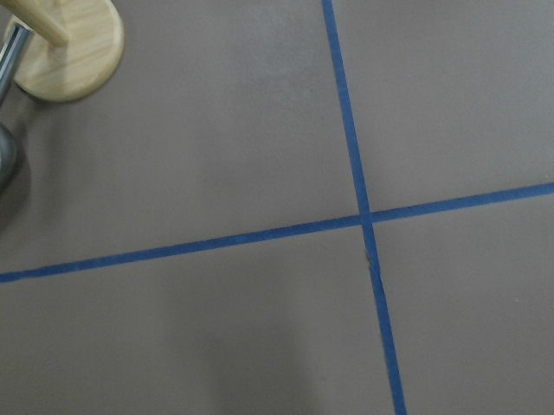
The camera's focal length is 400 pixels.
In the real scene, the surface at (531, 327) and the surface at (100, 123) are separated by 17.9 in, point to point.
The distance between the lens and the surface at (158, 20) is 16.6 in.
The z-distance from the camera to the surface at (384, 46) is 15.5 in.
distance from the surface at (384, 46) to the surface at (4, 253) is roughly 17.1 in
